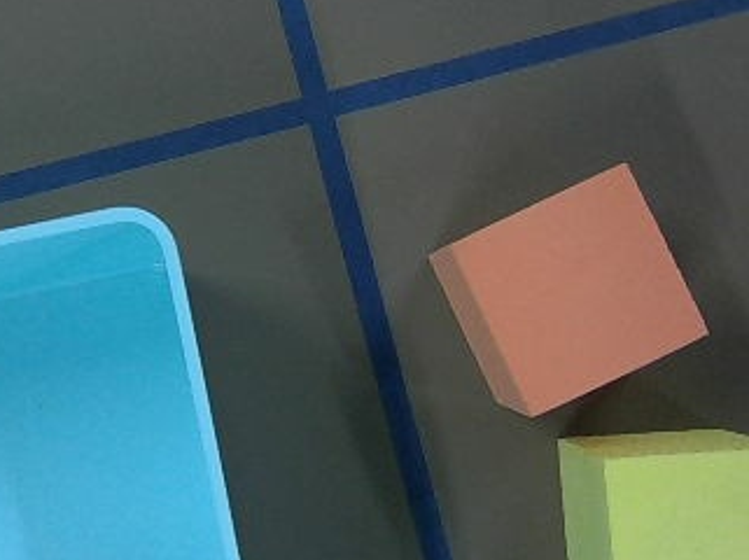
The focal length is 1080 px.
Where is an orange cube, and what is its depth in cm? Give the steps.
Pixel: (570, 292)
Edges: (527, 207), (610, 382)
Size in the image = sqrt((610 - 527)^2 + (382 - 207)^2) = 194 px
Actual size: about 6.1 cm
Distance from the camera = focal length * actual size / size in the image = 1080 * 6.1 / 194 = 34.0 cm
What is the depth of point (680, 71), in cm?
40.8
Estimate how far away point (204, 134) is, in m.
0.410
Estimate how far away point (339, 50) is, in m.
0.411
